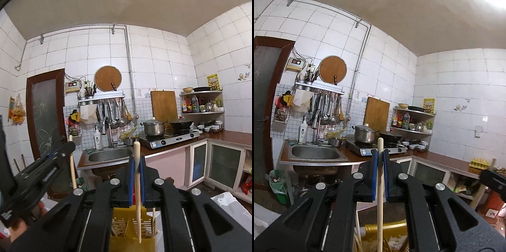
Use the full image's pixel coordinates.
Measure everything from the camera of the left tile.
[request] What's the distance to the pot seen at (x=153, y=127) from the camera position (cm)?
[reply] That's 126.9 cm.
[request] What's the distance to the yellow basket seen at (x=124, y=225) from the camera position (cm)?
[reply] That's 25.6 cm.
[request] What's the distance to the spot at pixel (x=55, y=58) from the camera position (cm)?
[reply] That's 129.8 cm.
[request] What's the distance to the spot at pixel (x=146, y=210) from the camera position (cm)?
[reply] That's 24.3 cm.
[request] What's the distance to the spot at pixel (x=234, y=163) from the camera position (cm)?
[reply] That's 85.6 cm.
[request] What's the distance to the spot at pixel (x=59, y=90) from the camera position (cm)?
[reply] That's 136.6 cm.
